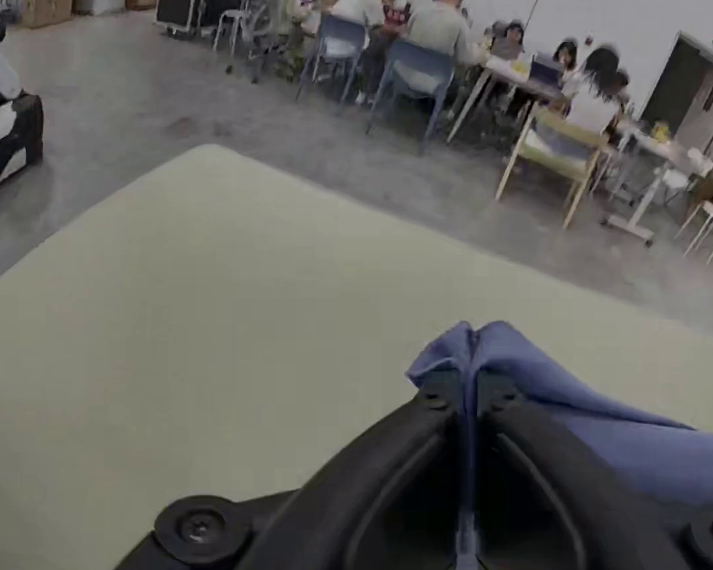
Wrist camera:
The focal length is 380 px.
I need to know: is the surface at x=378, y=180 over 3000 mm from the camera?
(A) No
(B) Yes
A
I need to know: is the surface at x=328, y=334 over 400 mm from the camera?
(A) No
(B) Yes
B
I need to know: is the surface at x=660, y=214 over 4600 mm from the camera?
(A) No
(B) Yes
A
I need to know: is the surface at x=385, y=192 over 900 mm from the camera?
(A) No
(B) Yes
B
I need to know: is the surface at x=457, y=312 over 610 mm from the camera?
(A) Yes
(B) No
A
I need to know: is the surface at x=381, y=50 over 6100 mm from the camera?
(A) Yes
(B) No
B
